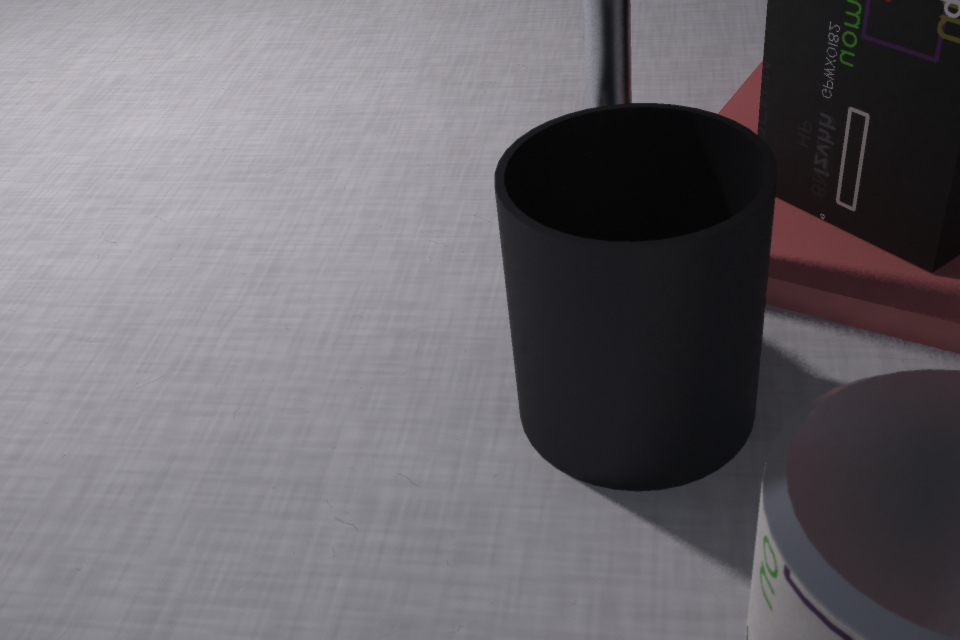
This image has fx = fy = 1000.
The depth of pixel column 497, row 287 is 42.8cm.
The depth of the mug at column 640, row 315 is 28.6cm.
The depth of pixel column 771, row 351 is 37.9cm.
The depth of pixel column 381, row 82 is 59.8cm.
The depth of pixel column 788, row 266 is 39.6cm.
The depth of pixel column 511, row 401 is 37.2cm.
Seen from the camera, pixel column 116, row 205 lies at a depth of 51.7cm.
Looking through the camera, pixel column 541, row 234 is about 28.2cm away.
